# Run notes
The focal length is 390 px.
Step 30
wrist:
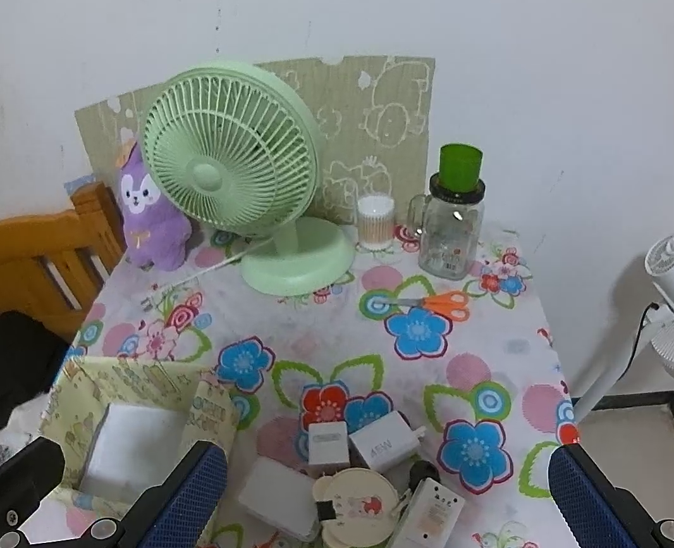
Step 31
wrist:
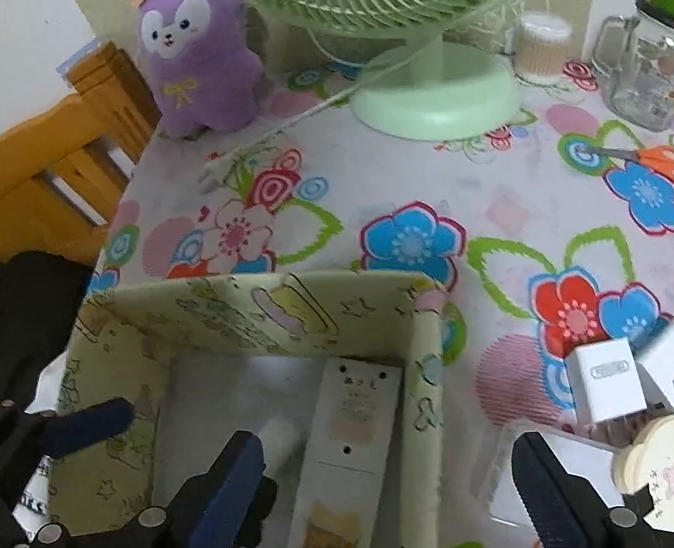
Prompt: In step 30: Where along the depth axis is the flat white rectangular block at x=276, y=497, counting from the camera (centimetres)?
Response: 30.6

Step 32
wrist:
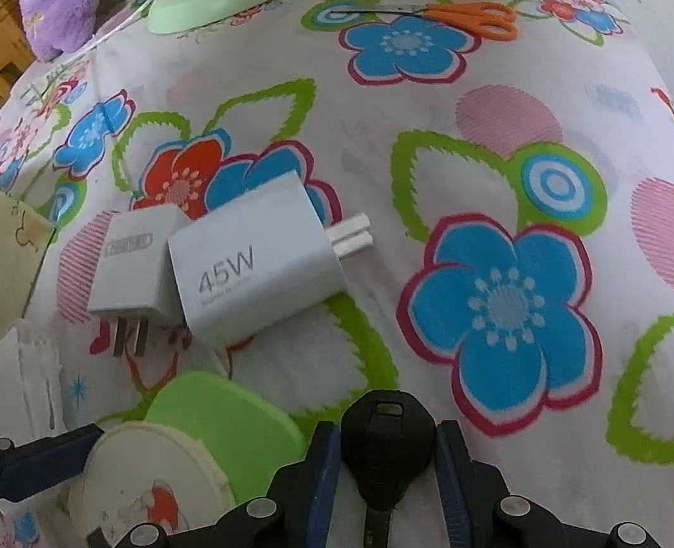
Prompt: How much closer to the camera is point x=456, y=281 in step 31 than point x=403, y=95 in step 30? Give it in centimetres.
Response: 26.4

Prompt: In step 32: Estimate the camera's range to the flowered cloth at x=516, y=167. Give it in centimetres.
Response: 15.6

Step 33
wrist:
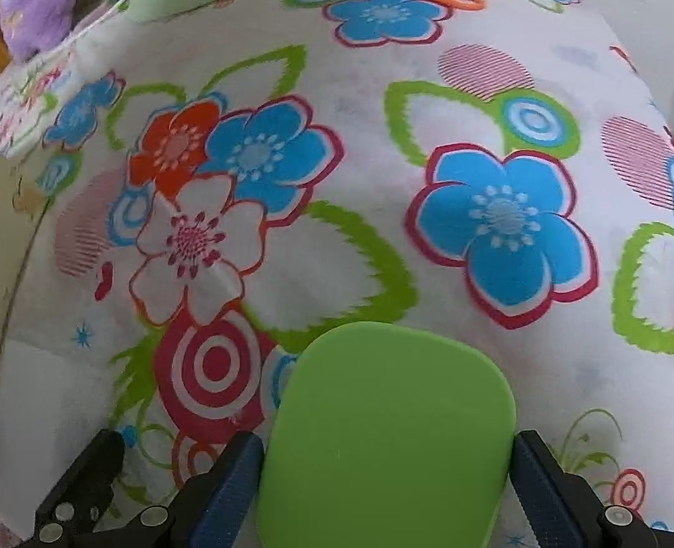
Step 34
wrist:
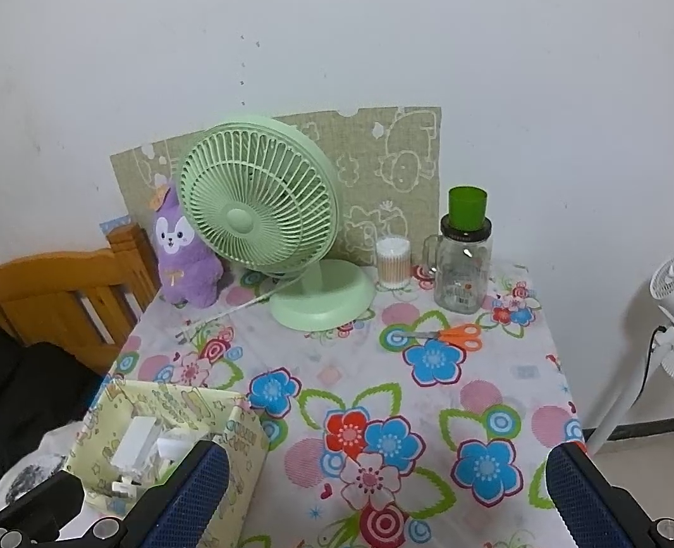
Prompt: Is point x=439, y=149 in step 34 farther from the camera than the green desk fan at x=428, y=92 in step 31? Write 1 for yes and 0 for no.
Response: 1

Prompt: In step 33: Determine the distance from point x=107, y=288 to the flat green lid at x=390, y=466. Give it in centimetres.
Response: 14.3

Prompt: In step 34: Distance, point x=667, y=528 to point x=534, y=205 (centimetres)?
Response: 64.5

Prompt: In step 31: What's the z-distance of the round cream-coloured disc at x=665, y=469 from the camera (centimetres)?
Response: 13.2

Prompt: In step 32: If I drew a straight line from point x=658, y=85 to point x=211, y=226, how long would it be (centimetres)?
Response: 28.2

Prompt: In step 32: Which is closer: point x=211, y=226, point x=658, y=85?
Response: point x=211, y=226

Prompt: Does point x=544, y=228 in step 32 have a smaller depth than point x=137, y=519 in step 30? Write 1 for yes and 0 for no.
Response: 0

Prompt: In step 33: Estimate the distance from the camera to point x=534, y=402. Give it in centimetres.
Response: 11.6

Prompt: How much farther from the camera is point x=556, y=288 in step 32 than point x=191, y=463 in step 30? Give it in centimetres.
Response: 4.0

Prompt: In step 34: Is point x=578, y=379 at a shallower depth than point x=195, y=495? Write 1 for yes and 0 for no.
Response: 0

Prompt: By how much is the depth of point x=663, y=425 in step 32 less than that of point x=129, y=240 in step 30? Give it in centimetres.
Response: 49.2

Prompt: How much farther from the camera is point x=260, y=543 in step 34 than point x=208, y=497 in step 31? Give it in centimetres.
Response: 24.8

